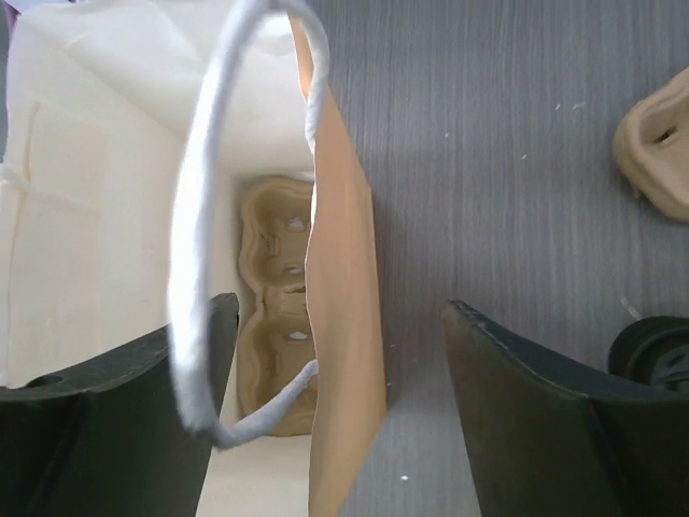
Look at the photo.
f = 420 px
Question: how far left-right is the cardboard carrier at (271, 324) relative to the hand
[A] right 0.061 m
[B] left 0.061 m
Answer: [B]

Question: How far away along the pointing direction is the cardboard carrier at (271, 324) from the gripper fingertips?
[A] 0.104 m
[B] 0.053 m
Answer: [A]

